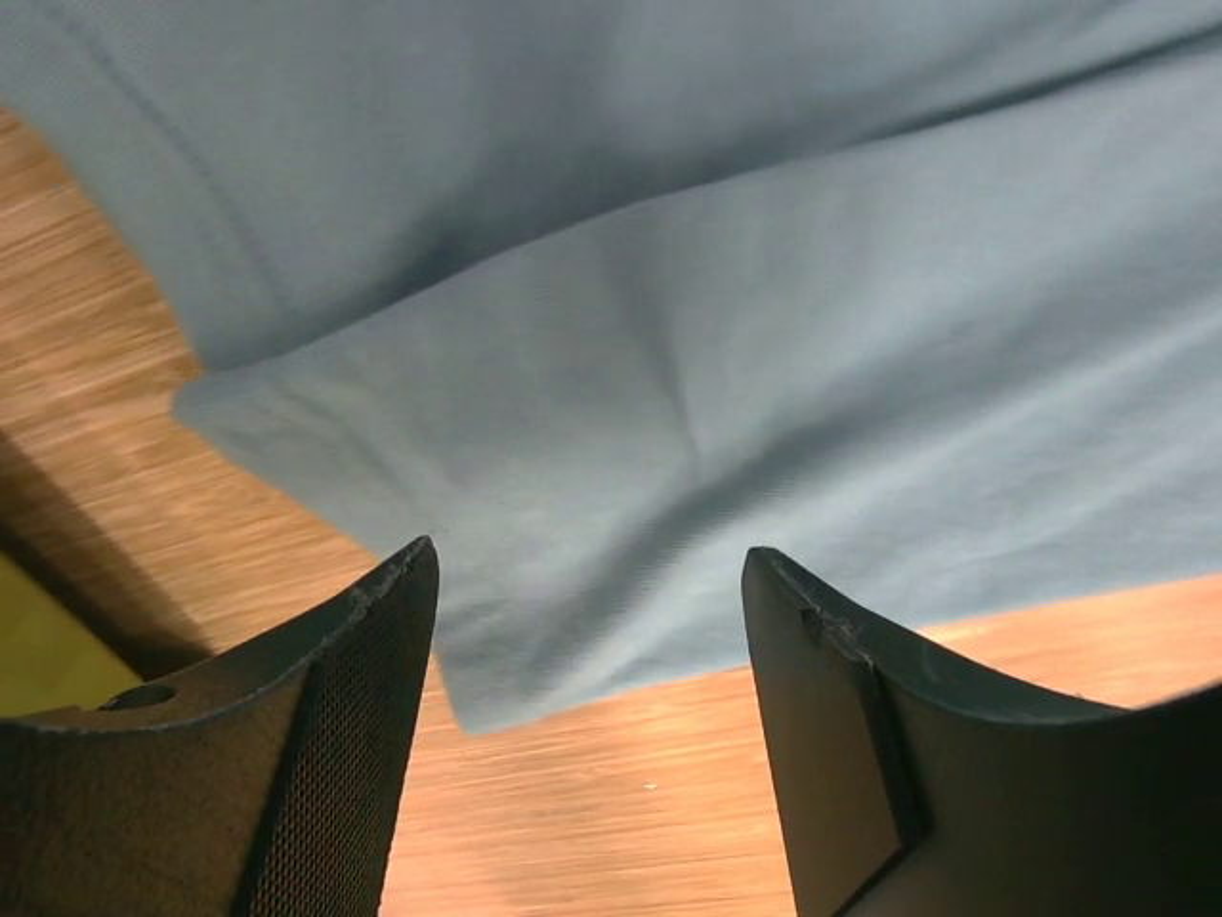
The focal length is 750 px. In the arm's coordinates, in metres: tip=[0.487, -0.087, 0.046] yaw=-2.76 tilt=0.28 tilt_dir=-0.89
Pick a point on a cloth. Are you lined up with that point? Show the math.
Cloth: pixel (608, 295)
Going straight down, the gripper lands at: (608, 466)
Offset right in the image ≈ 0.000 m
Offset up in the image ≈ 0.042 m
Image right, in the arm's axes = (cos(yaw), sin(yaw)) = (cos(-2.76), sin(-2.76)) = (-0.928, -0.372)
Image up, in the arm's axes = (-sin(yaw), cos(yaw)) = (0.372, -0.928)
Move = offset right · image right + offset up · image up = 0.000 · (-0.928, -0.372) + 0.042 · (0.372, -0.928) = (0.016, -0.039) m
Goal = tip + move = (0.487, -0.087) + (0.016, -0.039) = (0.503, -0.126) m
Length of the move = √(0.016² + (-0.039)²) = 0.042 m
Lined up (within 0.02 m)? 0.042 ≥ 0.02, so no
